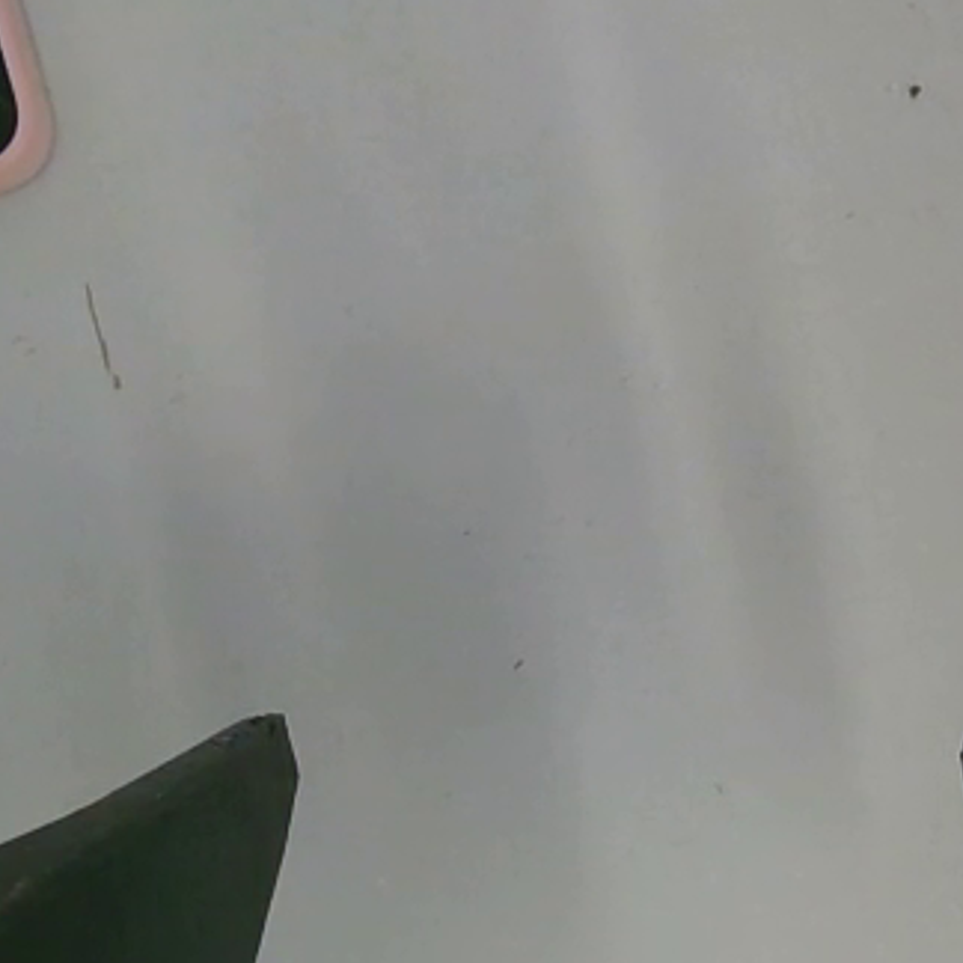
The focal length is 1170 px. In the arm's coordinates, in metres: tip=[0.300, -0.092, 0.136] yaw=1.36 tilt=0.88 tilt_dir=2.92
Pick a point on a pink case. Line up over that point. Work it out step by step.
Pink case: pixel (22, 159)
Spot straight below the gripper: (631, 665)
Gap right in the image ~ -0.136 m
Gap up in the image ~ 0.115 m
Image right, in the arm's axes = (cos(yaw), sin(yaw)) = (cos(1.36), sin(1.36)) = (0.209, 0.978)
Image up, in the arm's axes = (-sin(yaw), cos(yaw)) = (-0.978, 0.209)
Move = gap right * image right + gap up * image up = -0.136 * (0.209, 0.978) + 0.115 * (-0.978, 0.209) = (-0.141, -0.109) m
Goal = tip + move = (0.300, -0.092) + (-0.141, -0.109) = (0.159, -0.201) m
Distance to move = sqrt((-0.141)**2 + (-0.109)**2) = 0.178 m
Lined up before the move (within 0.02 m)? 0.178 >= 0.02, so no
